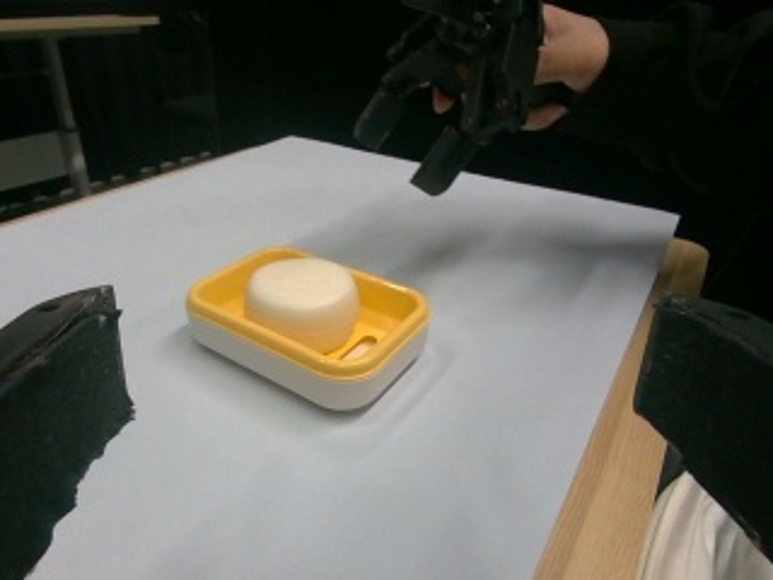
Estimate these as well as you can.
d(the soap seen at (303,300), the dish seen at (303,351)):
3.3 centimeters
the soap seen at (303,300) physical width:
6.6 centimeters
